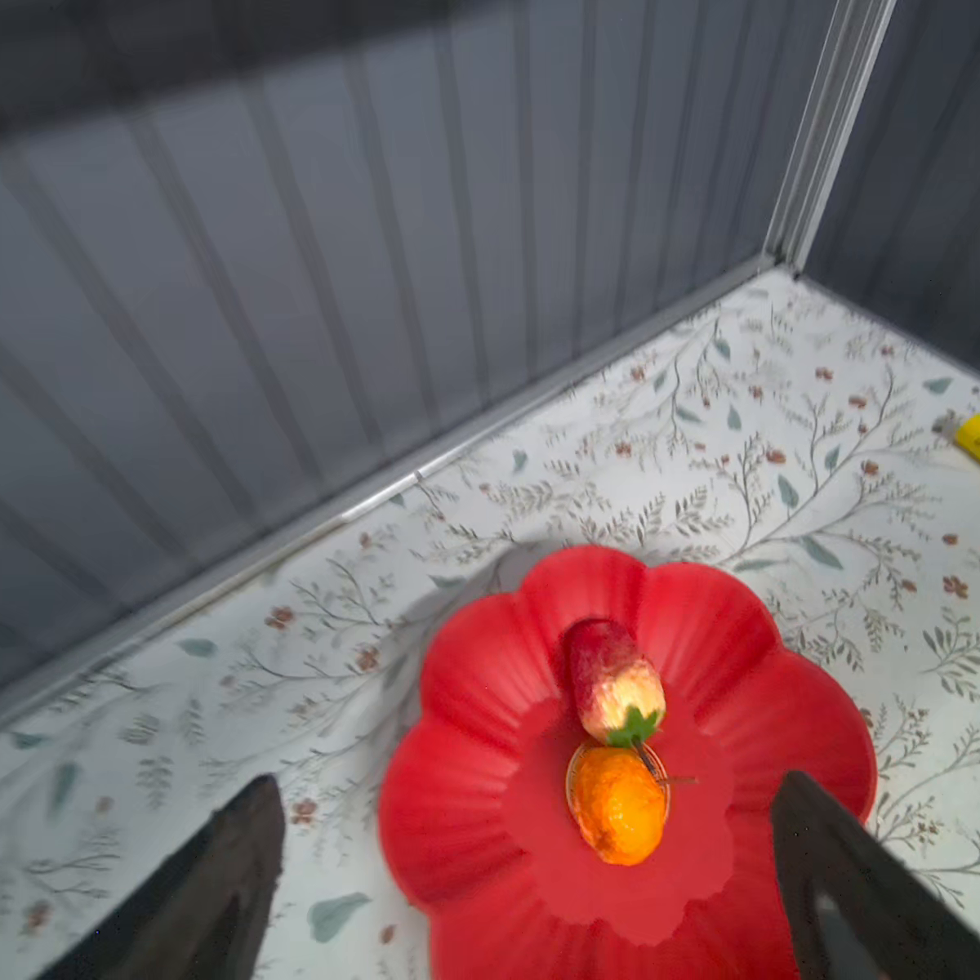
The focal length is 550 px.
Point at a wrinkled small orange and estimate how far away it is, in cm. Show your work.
Location: (615, 798)
Opposite edges: (570, 802), (665, 810)
Span in pixels = sqrt((665 - 570)^2 + (810 - 802)^2) = 95 px
Actual span ≈ 4.8 cm
Distance = focal length * actual span / span in pixels = 550 * 4.8 / 95 = 27.8 cm
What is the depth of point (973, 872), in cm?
29.4
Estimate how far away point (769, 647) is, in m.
0.32
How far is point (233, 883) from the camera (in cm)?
7.9
